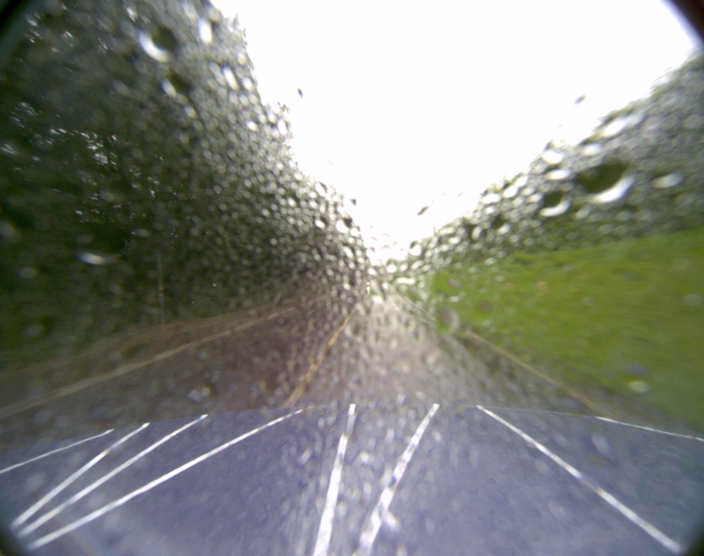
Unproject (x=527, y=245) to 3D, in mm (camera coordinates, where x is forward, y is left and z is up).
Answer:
(10596, -7448, 1531)

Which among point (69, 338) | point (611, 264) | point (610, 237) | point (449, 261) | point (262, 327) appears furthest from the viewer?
point (449, 261)

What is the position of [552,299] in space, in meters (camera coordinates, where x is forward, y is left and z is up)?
(5.31, -4.27, -0.40)

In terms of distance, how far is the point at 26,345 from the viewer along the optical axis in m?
5.22

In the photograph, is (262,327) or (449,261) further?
(449,261)

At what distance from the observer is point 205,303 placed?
11660mm

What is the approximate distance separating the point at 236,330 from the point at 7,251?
5.16 meters

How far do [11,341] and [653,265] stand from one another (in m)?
12.0

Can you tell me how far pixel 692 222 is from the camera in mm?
5176

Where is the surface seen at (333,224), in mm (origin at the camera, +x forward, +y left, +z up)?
(26984, 2131, 6179)

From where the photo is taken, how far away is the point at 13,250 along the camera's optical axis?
452cm

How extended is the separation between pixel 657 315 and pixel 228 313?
1371cm

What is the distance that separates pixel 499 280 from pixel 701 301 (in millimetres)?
5496

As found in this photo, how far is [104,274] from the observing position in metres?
7.75

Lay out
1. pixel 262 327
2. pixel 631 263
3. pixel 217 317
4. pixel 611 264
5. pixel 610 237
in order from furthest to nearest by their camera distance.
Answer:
pixel 217 317 → pixel 262 327 → pixel 610 237 → pixel 611 264 → pixel 631 263

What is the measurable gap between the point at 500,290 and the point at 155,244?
39.8 ft

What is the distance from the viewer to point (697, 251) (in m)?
3.70

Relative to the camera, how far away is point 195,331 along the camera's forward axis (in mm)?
8534

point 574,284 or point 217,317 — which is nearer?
point 574,284

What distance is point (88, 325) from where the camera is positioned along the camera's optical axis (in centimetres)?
673

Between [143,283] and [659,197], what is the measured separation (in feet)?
49.5

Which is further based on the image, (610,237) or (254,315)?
(254,315)

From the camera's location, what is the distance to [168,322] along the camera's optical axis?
31.3 feet
